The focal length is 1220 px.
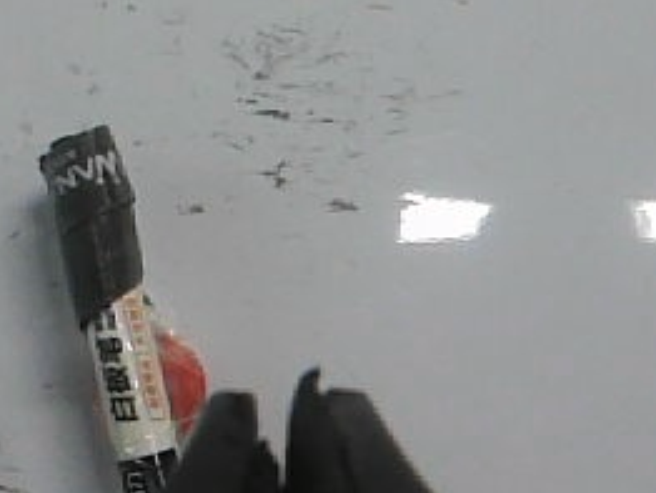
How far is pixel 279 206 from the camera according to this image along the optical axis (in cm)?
32.8

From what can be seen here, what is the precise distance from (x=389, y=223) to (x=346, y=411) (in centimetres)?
21.8

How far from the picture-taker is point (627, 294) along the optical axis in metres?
0.329

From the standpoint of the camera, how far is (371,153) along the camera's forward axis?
12.95 inches

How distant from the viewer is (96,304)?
0.980 ft

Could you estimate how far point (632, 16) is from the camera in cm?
33.2

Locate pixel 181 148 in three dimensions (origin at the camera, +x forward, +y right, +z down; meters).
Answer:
(0.328, -0.039, -0.026)

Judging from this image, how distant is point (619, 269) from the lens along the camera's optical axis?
329 mm

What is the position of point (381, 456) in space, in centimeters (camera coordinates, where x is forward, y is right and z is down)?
(10.3, 0.4, 1.7)

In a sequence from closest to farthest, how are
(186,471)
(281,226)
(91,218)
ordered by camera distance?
1. (186,471)
2. (91,218)
3. (281,226)

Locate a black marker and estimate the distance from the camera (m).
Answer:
(103, 281), 0.299 m

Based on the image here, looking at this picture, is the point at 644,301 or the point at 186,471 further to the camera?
the point at 644,301

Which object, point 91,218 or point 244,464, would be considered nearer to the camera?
point 244,464

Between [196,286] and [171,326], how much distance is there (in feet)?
0.041

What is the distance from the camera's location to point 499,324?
0.328 metres

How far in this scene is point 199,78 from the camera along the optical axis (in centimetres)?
32.9

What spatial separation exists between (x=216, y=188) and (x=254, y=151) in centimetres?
1.4

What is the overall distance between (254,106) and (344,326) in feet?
0.210
